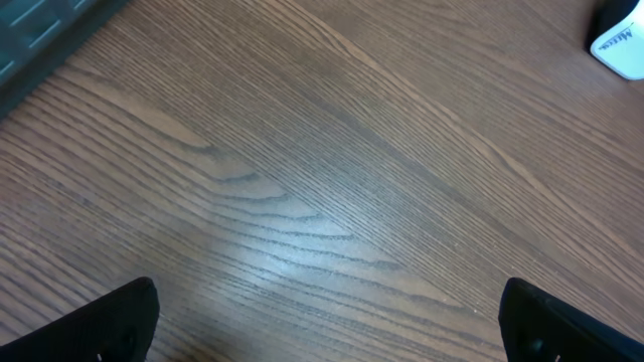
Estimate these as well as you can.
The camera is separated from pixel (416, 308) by 0.270 meters.
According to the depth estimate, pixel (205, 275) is 0.232 meters from the camera.
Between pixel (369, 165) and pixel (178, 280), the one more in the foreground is pixel (178, 280).
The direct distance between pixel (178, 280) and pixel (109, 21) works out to 0.206 meters.
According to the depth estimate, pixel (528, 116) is 0.359 meters from the camera.
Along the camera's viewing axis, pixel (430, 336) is 0.268 meters out.
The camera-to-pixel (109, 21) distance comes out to 0.252 meters.
